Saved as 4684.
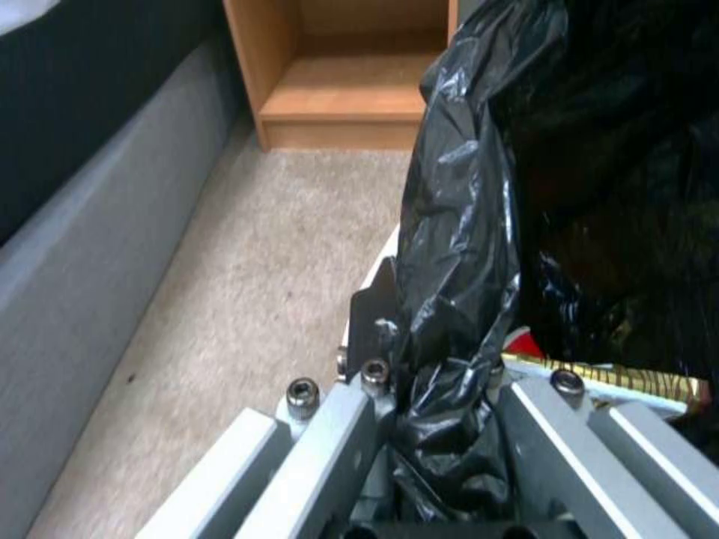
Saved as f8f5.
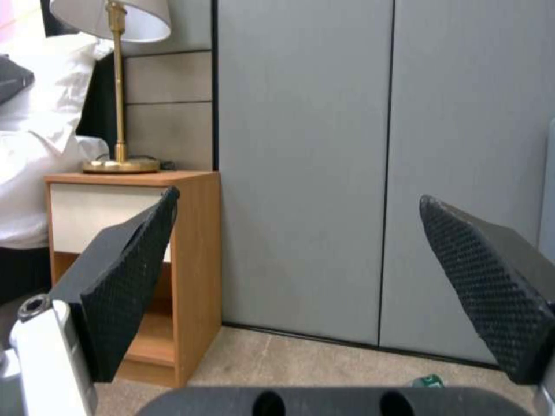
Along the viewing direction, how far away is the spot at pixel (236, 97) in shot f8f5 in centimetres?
Approximately 93.3 centimetres.
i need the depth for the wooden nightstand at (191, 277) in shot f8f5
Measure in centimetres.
About 78.3 centimetres.
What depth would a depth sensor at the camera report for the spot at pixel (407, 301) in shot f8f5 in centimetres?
86.0 centimetres, roughly.
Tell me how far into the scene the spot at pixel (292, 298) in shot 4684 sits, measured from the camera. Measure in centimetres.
53.3 centimetres.
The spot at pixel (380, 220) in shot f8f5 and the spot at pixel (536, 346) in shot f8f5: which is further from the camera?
The more distant is the spot at pixel (380, 220) in shot f8f5.
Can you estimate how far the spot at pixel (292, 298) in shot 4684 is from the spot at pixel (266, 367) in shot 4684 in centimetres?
Looks like 8.9 centimetres.
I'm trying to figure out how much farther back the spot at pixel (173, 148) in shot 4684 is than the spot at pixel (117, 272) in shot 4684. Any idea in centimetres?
Around 10.5 centimetres, I think.
